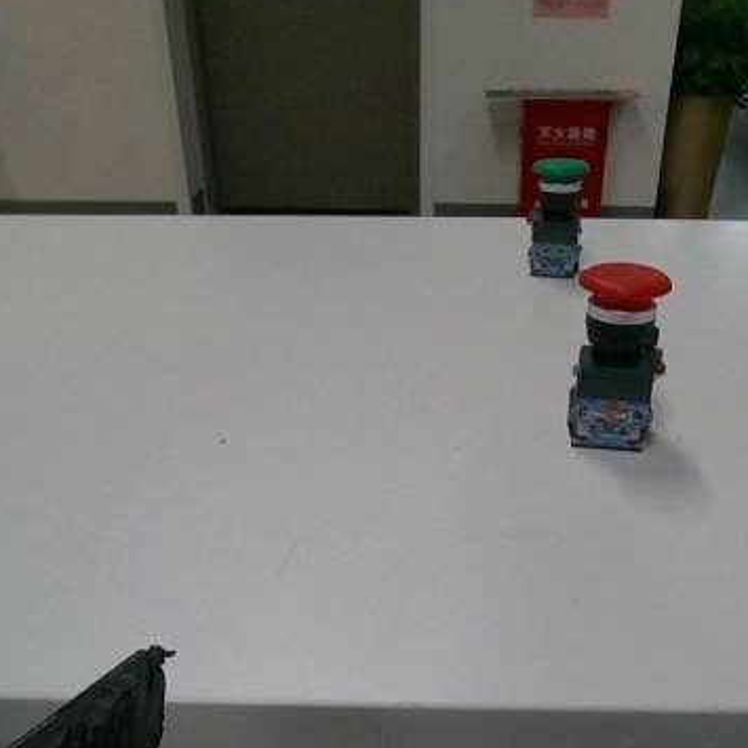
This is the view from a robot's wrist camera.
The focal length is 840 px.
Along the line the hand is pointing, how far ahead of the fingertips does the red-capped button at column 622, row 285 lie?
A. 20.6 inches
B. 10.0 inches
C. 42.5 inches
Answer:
B.
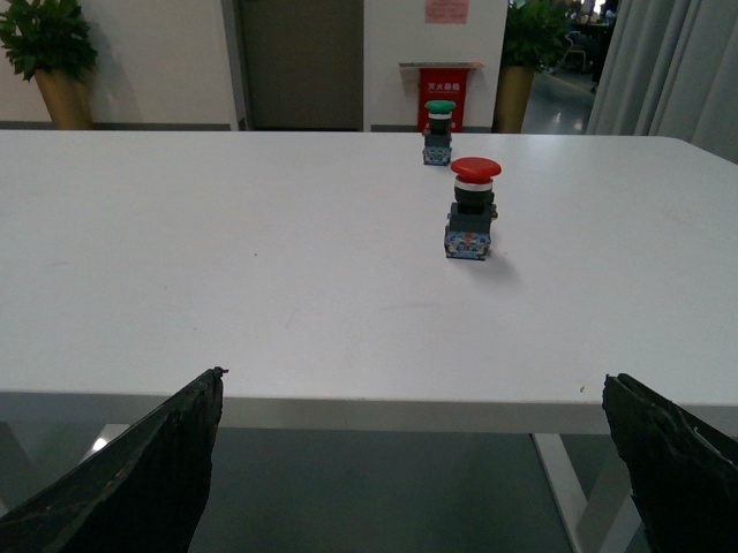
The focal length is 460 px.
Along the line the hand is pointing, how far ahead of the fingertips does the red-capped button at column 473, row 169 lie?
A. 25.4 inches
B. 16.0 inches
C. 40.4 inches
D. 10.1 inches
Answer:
D.
